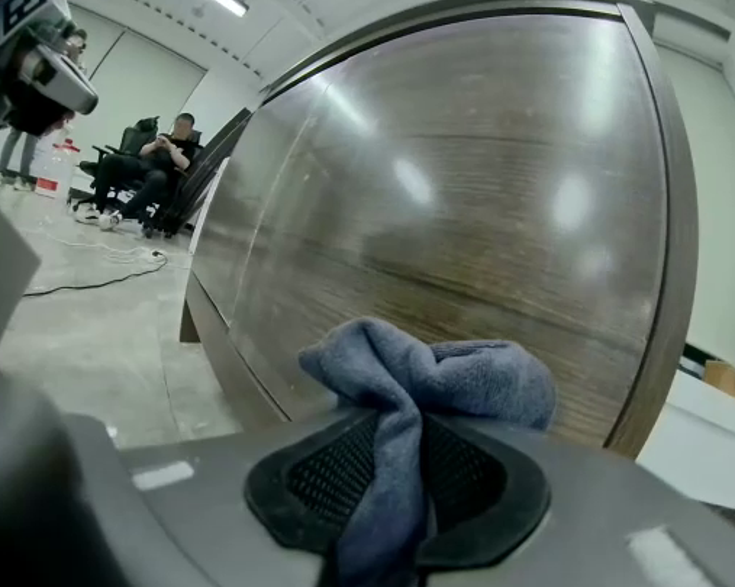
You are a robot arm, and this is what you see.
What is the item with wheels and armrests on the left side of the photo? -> A black office chair.
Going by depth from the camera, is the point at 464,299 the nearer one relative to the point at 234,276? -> Yes
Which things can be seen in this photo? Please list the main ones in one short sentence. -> The photo shows a gripper, a blue-grey cloth, a dark wooden panel, a seated person, an office chair, a plastic bottle and a cable on the floor.
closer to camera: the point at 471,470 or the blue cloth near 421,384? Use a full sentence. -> Of the point at 471,470 and the blue cloth near 421,384, nearest the camera position is the point at 471,470.
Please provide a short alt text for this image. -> A gripper holds a blue-grey cloth against a glossy dark wooden surface while a person sits in the background.
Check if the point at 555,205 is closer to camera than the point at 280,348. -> Yes
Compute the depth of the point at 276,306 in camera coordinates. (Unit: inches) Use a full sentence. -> The point at 276,306 is at a depth of 7.5 in.
